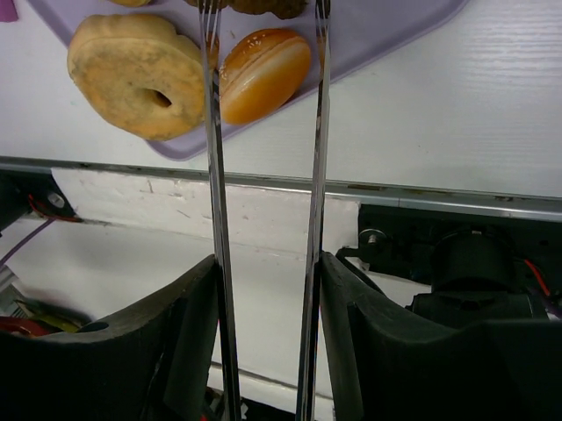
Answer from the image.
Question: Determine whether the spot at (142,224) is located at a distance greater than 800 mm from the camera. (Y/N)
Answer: N

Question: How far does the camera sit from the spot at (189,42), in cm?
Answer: 25.1 cm

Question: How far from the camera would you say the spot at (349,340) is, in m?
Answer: 0.083 m

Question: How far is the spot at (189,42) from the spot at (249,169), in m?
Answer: 0.124 m

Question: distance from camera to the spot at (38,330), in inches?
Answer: 27.4 in

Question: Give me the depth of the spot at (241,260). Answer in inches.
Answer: 17.6 in

